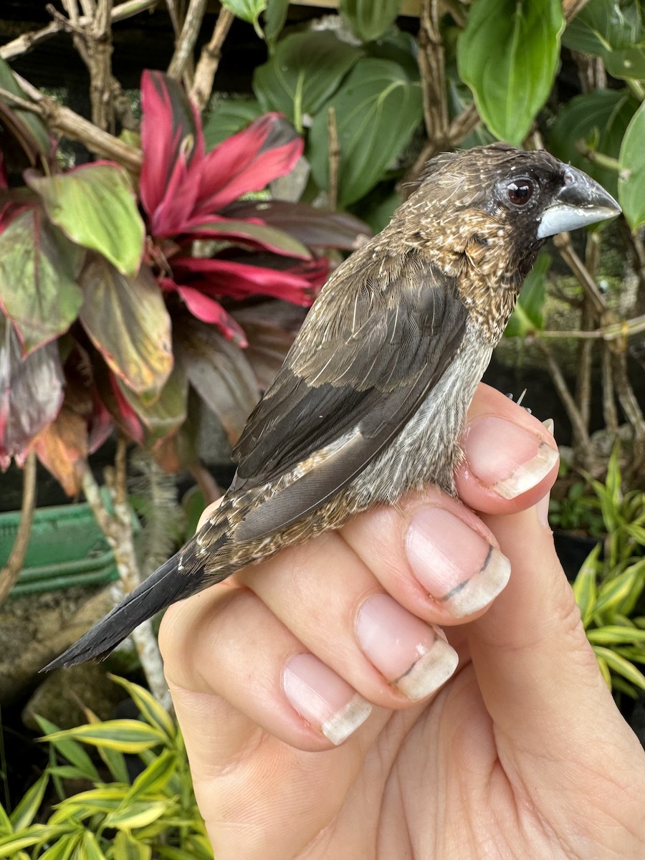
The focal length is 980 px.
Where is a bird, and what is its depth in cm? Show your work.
Position in the image: (378, 370)
Endpoints: (55, 667), (554, 160)
Span in pixels = sqrt((554 - 55)^2 + (667 - 160)^2) = 711 px
Actual span ≈ 11.0 cm
Distance = focal length * actual span / span in pixels = 980 * 11.0 / 711 = 15.2 cm
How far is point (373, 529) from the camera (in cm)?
15.7
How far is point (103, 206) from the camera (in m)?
0.198
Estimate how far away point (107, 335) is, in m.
0.199
